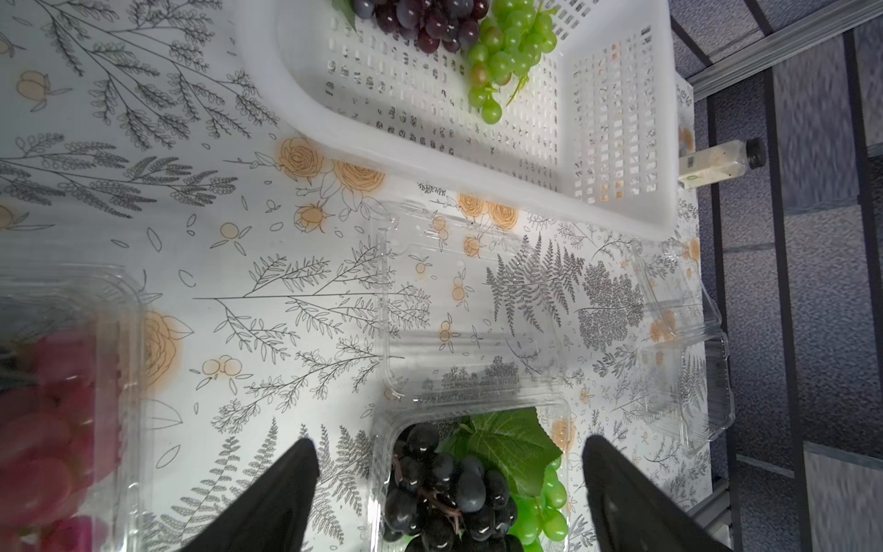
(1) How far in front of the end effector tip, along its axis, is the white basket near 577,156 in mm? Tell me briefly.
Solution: 313 millimetres more.
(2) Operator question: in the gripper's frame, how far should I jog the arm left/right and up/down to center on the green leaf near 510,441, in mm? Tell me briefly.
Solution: The gripper should go 49 millimetres right and 125 millimetres down.
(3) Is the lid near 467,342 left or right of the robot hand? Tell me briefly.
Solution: Right!
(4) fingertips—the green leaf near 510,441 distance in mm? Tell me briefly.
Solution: 164 millimetres from the fingertips.
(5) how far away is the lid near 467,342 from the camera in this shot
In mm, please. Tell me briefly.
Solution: Looks like 281 millimetres.
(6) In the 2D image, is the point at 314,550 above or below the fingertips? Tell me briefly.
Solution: The point at 314,550 appears below the fingertips in the 2D image.
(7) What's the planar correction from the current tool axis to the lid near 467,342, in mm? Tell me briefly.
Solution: It's 20 millimetres right and 90 millimetres down.
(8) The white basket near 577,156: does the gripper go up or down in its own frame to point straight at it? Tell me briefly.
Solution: It's up.
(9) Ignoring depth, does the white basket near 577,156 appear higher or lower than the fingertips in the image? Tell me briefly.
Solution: The white basket near 577,156 is higher in the image.
